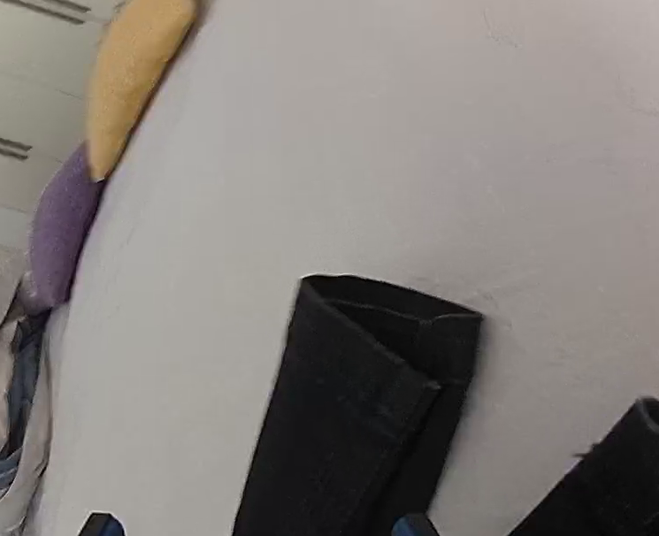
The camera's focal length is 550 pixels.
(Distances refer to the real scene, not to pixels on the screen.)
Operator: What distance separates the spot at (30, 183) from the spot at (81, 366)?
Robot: roughly 196.3 cm
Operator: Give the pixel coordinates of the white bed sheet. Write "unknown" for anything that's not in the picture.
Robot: (519, 121)
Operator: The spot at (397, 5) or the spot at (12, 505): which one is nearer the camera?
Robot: the spot at (397, 5)
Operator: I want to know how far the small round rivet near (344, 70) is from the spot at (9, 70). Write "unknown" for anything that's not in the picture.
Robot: unknown
